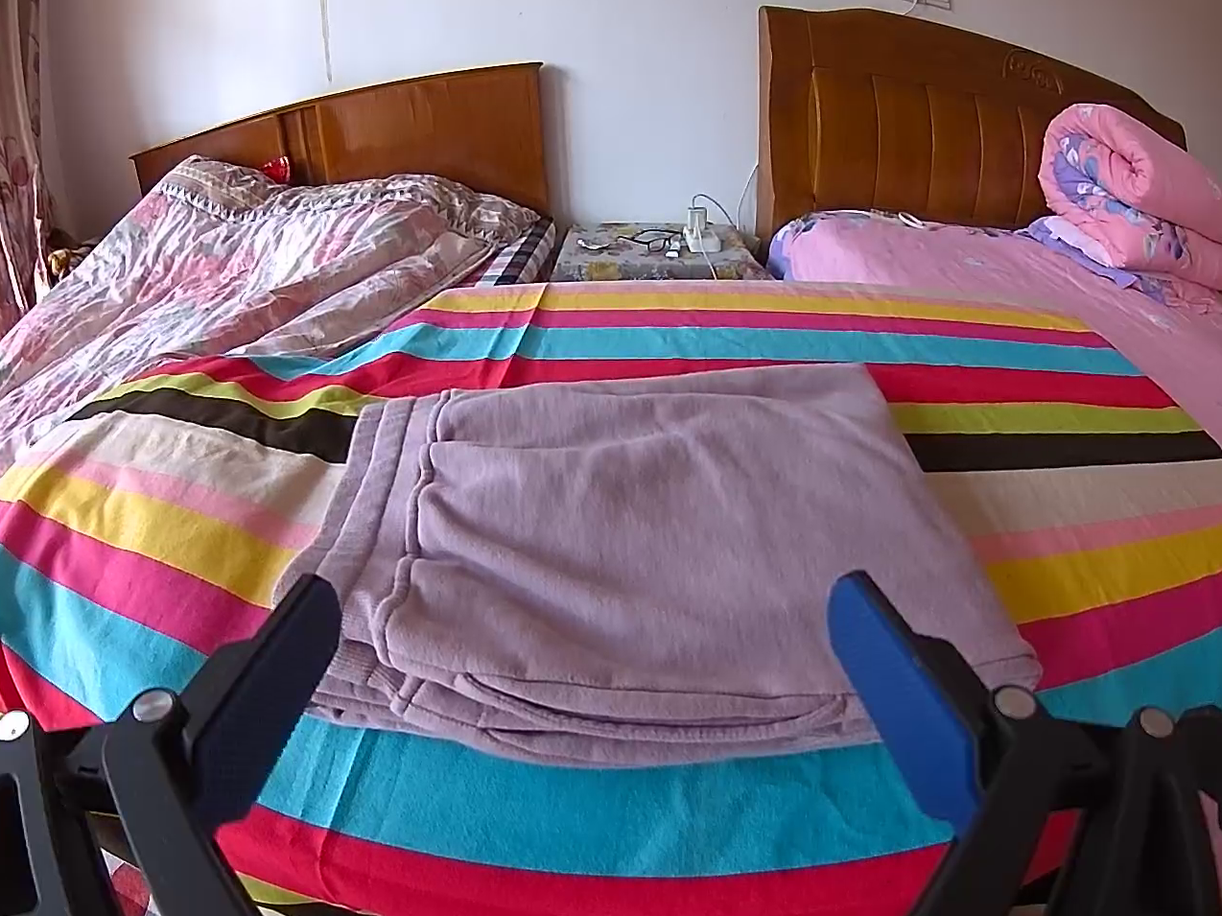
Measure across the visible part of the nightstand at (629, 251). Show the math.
Physical span ≈ 47.7 cm
Edges: (560, 251), (749, 251)
Span in pixels = 749 - 560 = 189 px
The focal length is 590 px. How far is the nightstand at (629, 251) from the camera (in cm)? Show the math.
Depth = focal length × physical span / span in pixels = 590 × 47.7 / 189 = 148.9 cm
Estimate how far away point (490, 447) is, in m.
0.317
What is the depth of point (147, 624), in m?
0.252
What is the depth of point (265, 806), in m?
0.186
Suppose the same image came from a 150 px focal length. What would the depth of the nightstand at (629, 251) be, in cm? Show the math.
Depth = focal length × physical span / span in pixels = 150 × 47.7 / 189 = 37.9 cm
